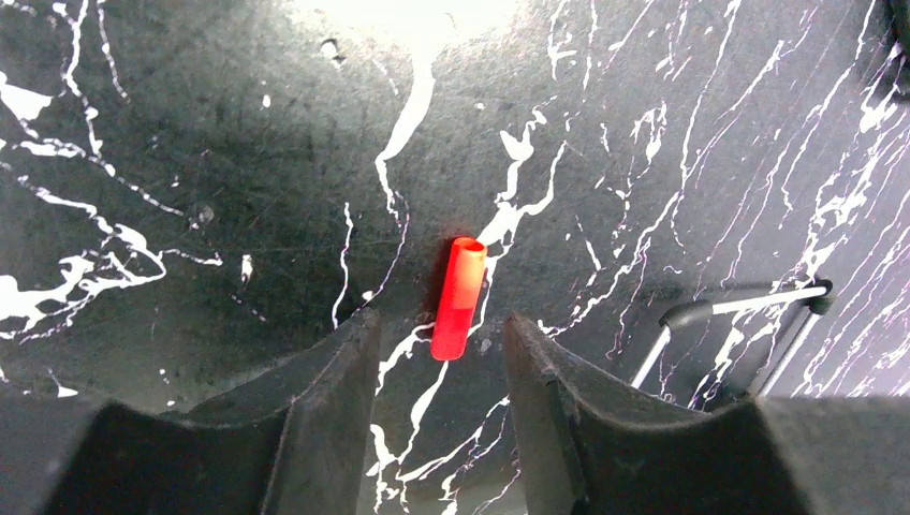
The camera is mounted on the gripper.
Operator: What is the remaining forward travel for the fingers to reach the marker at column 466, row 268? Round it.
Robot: Roughly 1 cm
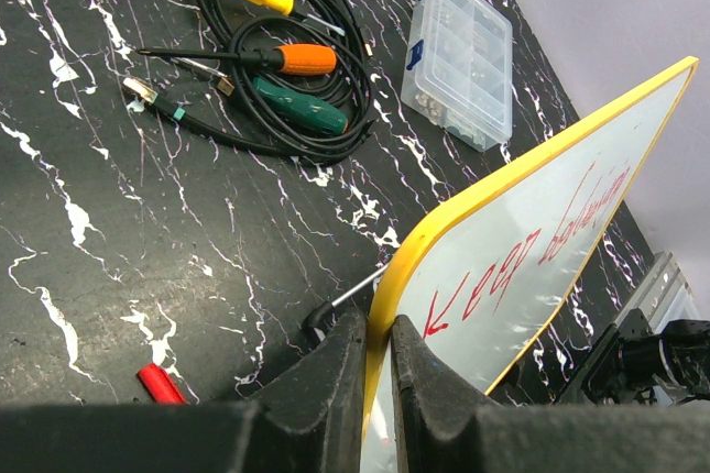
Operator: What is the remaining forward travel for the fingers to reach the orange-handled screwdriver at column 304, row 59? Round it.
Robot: Roughly 32 cm
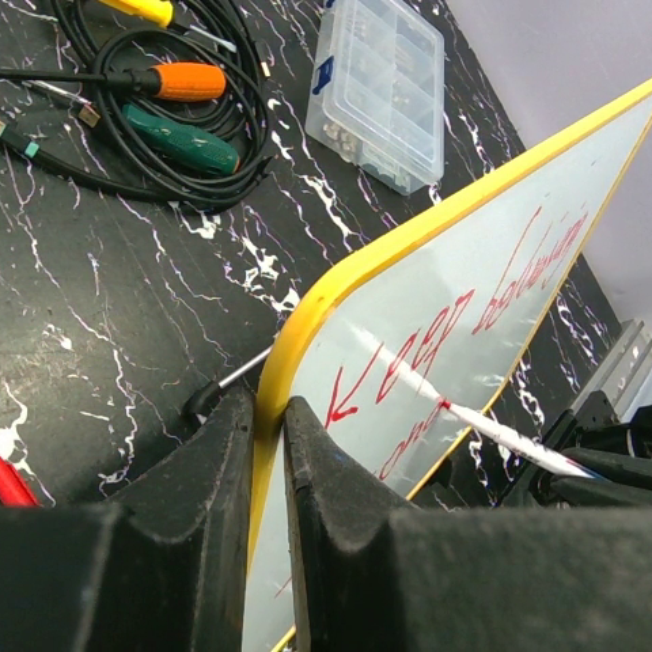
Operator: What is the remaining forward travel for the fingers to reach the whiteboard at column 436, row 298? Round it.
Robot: Roughly 5 cm
